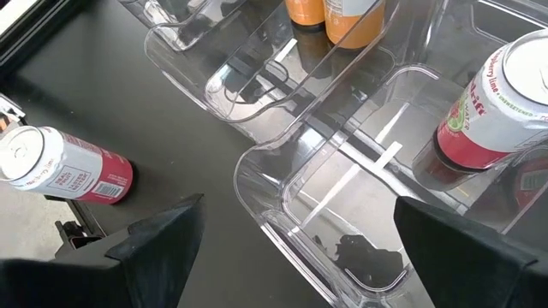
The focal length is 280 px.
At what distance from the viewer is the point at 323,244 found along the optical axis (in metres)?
0.28

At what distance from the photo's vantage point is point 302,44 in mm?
363

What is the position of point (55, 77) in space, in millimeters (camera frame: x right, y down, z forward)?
(-373, -133, 468)

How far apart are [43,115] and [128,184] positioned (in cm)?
23.5

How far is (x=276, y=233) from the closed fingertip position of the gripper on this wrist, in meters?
0.10

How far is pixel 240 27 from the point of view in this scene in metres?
0.40

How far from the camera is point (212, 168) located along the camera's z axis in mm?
342

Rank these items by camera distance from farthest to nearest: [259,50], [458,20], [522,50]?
[259,50] > [458,20] > [522,50]

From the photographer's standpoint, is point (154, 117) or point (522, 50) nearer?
point (522, 50)

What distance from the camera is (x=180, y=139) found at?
36.7 cm

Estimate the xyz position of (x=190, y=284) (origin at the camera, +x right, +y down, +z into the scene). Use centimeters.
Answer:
(-9.3, 14.2, 30.6)

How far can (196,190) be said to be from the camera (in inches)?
13.35

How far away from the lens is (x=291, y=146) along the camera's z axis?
273 mm

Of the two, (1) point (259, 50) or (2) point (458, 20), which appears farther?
(1) point (259, 50)

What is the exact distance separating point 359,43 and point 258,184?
205 millimetres

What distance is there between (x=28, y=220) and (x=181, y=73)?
311mm

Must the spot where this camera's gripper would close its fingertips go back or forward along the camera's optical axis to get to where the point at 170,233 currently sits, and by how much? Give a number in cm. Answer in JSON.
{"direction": "back", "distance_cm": 3.1}

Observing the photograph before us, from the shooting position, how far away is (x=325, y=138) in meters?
0.31

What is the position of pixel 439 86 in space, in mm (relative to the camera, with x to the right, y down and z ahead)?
(181, -76, 303)

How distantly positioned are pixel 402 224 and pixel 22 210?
0.51 metres

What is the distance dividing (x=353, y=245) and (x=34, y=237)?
1.374ft

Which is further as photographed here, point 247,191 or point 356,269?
point 356,269

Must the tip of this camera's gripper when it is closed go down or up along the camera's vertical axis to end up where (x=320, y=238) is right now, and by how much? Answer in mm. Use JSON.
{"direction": "down", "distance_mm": 67}

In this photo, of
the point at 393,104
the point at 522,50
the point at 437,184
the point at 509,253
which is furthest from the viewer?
the point at 393,104

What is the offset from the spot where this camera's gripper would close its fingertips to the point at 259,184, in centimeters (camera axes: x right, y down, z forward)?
(-2.5, 0.8, 15.2)

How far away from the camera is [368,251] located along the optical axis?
273 millimetres

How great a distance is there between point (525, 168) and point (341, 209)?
174 millimetres
